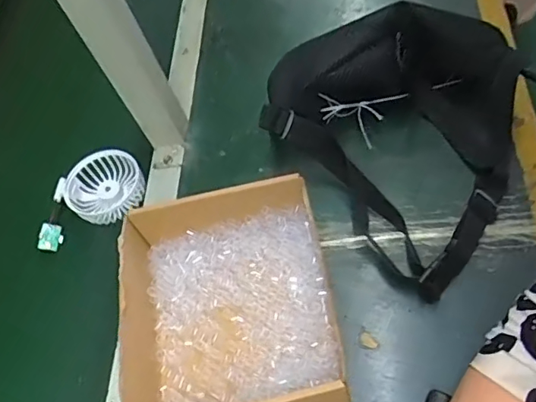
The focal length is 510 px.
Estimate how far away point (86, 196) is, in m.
0.58
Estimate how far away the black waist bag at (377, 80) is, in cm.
51.9
